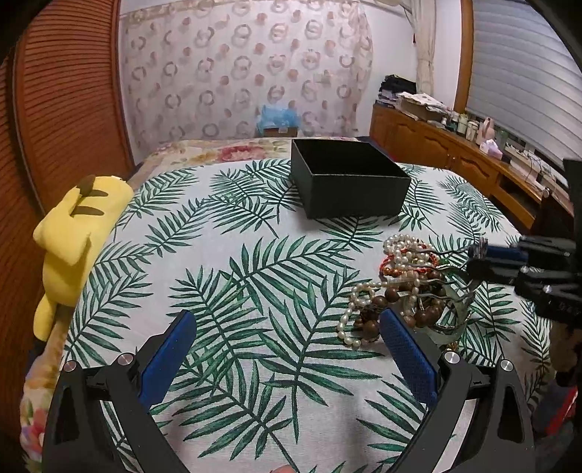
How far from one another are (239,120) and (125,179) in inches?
50.33

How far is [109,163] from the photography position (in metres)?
0.811

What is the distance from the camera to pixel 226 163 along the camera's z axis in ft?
1.230

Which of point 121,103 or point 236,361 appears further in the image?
point 121,103

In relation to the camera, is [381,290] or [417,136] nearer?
[381,290]

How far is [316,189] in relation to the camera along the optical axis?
23.4 centimetres

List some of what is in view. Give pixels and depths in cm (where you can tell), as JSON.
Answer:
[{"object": "yellow plush toy", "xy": [78, 231]}, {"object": "floral bedspread", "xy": [222, 150], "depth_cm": 119.9}, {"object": "wooden sideboard", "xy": [456, 150], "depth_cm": 115.9}, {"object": "palm-leaf cloth", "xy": [230, 276], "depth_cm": 19.6}]

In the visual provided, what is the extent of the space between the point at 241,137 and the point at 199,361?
216.7 cm

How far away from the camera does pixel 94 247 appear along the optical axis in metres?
0.365

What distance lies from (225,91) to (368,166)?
191.9 cm

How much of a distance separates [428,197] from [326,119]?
6.548 ft

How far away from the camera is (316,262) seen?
0.213 metres

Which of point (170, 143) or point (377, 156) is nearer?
point (377, 156)

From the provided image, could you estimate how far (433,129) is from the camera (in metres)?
1.326

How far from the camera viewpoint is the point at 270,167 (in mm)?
363

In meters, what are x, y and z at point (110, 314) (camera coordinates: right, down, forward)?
(-0.164, 0.069, 0.150)

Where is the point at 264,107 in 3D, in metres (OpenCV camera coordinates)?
(-0.243, -1.201, 1.869)

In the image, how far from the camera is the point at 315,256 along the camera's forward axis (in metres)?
0.218
